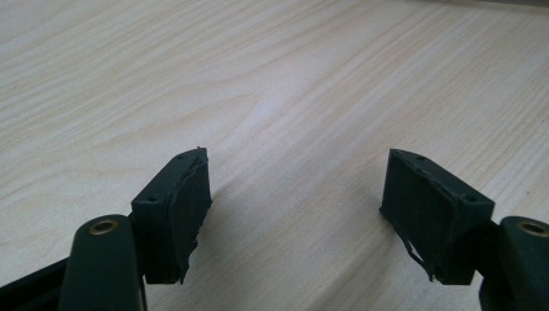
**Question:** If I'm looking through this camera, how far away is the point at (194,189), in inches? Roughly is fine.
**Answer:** 3 in.

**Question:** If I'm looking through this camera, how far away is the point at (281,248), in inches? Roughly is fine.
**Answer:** 4 in.

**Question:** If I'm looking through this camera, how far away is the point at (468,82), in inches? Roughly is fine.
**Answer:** 5 in.

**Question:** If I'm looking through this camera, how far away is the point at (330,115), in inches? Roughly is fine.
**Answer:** 5 in.

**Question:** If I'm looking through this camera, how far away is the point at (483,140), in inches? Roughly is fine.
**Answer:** 5 in.

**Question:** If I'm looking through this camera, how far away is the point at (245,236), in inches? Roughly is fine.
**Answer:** 4 in.

